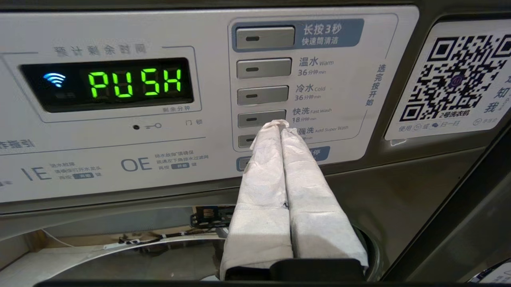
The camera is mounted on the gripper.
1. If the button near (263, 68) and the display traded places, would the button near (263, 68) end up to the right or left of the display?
Left
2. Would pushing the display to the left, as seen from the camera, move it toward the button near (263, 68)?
No
